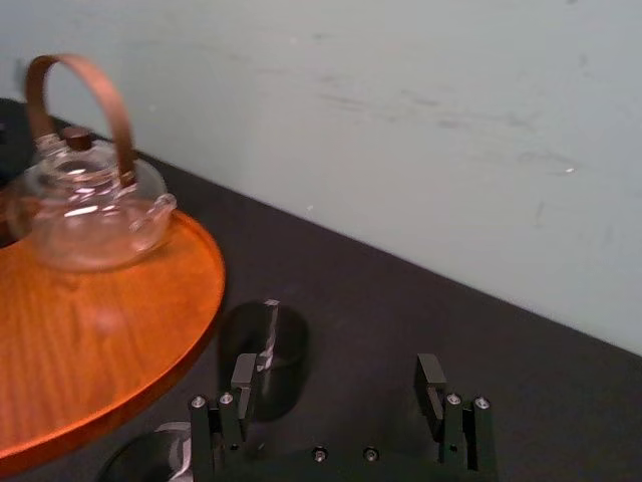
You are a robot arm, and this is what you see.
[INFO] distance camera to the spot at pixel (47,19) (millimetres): 629
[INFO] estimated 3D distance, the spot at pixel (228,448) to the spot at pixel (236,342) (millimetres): 165
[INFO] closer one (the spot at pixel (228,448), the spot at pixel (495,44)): spot at pixel (228,448)
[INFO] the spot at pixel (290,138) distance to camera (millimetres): 495
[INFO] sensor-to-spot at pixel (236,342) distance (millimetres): 302
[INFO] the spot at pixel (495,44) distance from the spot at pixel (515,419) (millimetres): 318
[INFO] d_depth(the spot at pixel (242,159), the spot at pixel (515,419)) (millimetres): 241
